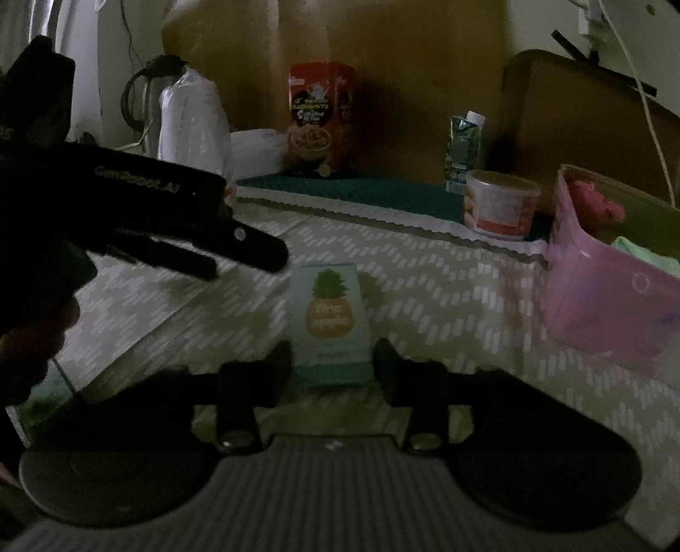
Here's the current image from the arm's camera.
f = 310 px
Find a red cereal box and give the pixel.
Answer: (318, 114)
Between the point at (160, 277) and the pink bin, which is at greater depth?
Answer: The point at (160, 277).
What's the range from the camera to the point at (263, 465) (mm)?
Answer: 49mm.
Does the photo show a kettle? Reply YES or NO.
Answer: YES.
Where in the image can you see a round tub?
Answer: (501, 204)
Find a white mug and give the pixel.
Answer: I'd need a view that shows the white mug, and this one doesn't.
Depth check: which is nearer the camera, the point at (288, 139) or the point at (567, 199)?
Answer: The point at (567, 199).
